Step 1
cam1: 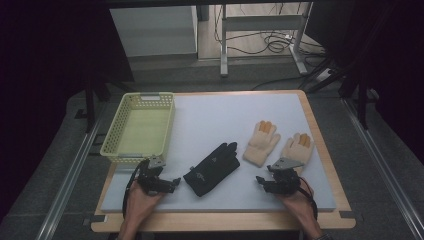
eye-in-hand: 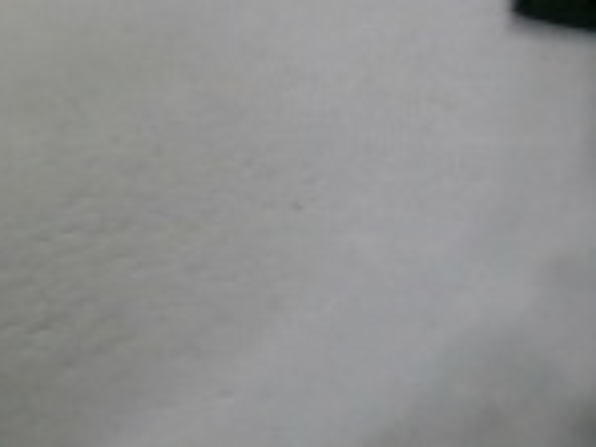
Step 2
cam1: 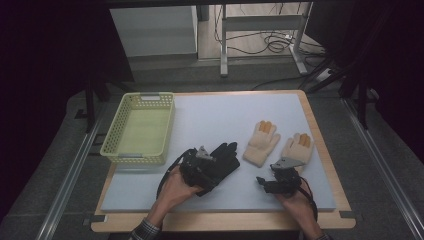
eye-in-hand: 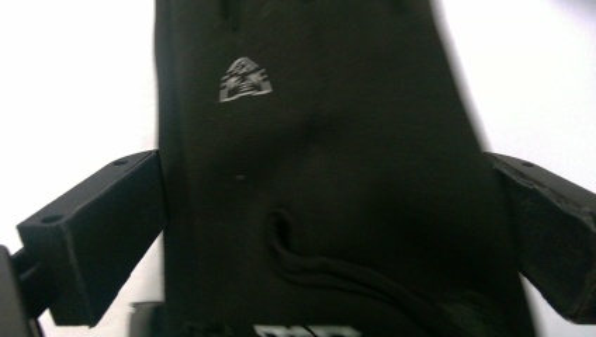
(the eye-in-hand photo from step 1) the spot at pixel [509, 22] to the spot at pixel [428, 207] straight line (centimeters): 3.4
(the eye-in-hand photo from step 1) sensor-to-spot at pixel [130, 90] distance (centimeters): 11.6
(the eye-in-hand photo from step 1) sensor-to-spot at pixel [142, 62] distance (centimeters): 11.8
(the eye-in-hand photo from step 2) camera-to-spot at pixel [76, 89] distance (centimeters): 12.9
